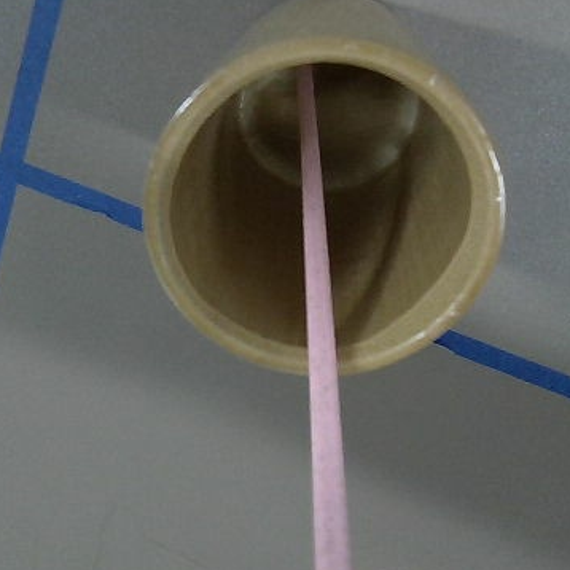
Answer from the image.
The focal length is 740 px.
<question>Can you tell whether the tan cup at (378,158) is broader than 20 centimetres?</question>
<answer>No.</answer>
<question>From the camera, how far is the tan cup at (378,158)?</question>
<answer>11 inches.</answer>
